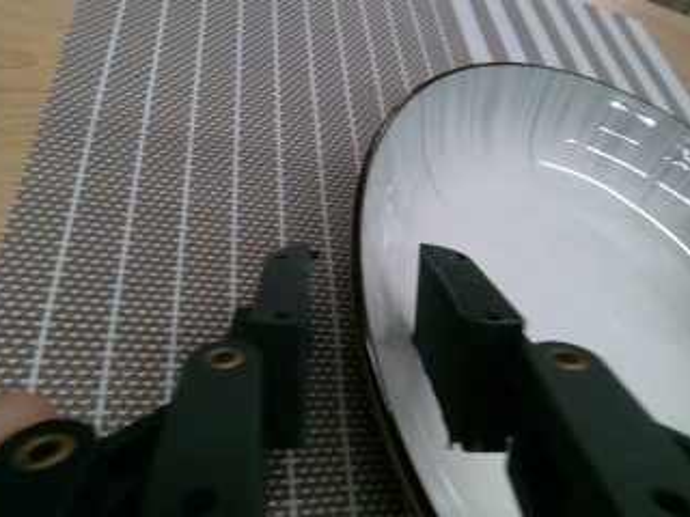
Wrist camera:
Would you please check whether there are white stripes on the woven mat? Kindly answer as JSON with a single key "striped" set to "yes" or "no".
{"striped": "yes"}
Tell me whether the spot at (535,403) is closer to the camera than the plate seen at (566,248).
yes
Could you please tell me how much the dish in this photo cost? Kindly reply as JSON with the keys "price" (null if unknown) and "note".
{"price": null, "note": "Sorry, the price of the dish can't be told from this photo."}
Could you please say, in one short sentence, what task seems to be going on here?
The gripper seems to be grasping, or about to grasp or release, a plate by its rim.
